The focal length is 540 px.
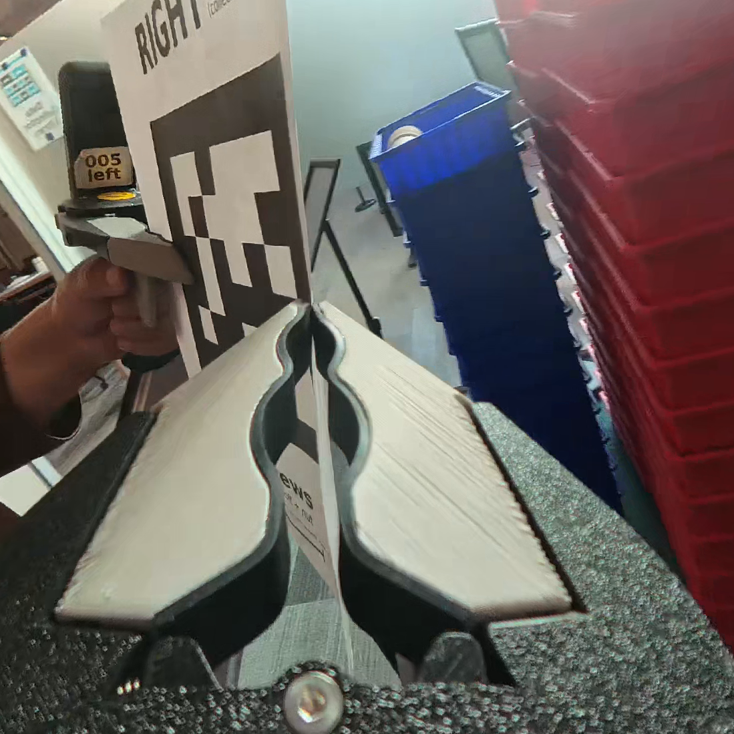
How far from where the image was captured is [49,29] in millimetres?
1668

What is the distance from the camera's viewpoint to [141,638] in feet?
0.193

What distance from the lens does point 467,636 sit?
0.215ft

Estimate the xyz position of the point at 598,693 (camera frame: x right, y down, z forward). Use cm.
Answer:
(2.4, 3.4, 5.9)

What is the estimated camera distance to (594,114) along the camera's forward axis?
0.692 metres

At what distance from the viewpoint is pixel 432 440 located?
0.300 ft

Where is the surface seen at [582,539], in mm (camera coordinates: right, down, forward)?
(28, 23, 76)

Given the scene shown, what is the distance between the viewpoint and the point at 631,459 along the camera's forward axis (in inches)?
65.41

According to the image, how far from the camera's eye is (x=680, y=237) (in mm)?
694

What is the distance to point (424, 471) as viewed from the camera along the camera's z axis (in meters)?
0.085

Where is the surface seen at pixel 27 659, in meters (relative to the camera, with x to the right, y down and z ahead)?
(-0.038, 0.033, 0.057)

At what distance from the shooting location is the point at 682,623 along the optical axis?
0.067m
